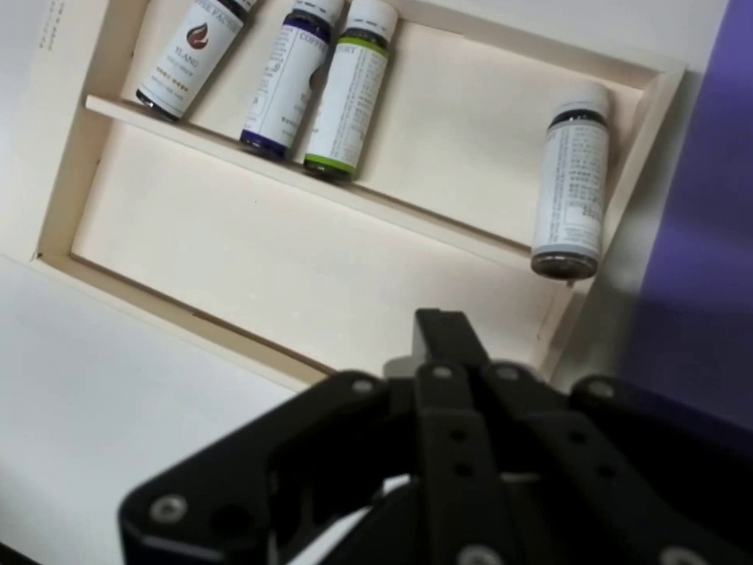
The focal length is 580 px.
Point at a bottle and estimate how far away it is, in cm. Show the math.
Pixel: (572, 183)
Opposite edges: (541, 178), (605, 186)
Span in the image = √((605 - 541)² + (186 - 178)²) = 64 px
Physical span ≈ 2.3 cm
Distance from the camera = focal length · physical span / span in the image = 580 · 2.3 / 64 = 20.8 cm
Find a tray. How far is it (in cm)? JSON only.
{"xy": [181, 253], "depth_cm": 29.6}
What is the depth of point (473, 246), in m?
0.237
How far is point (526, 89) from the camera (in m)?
0.252
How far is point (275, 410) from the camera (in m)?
0.112
